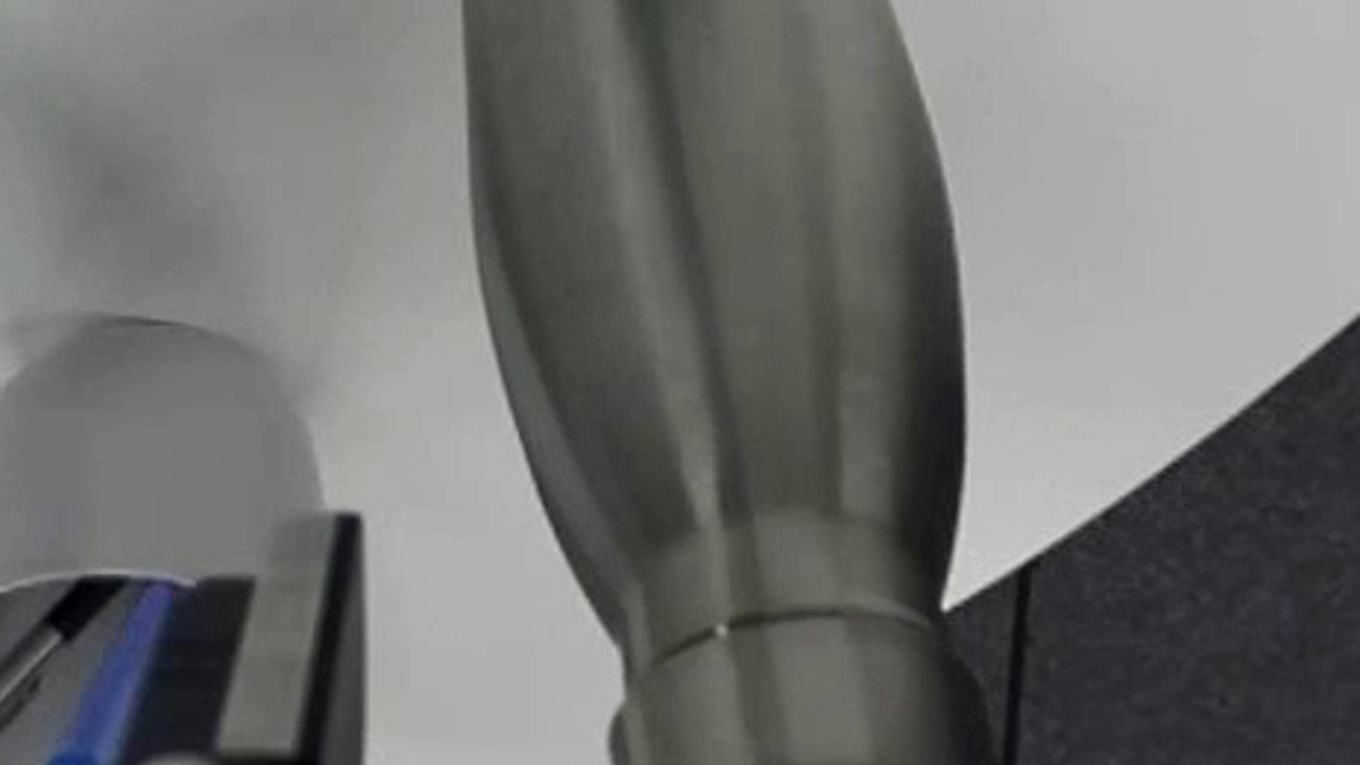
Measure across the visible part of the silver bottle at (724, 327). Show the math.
Real size ≈ 6.0 cm
Edges: (497, 360), (961, 294)
Size in pixels = √((961 - 497)² + (360 - 294)²) = 469 px
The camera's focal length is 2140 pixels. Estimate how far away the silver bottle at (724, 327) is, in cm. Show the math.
Distance = focal length × real size / size in pixels = 2140 × 6.0 / 469 = 27.4 cm
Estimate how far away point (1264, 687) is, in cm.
191.7
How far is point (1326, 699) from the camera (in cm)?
193.3
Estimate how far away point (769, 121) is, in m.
0.28
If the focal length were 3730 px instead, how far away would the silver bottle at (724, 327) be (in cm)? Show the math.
Distance = focal length × real size / size in pixels = 3730 × 6.0 / 469 = 47.7 cm
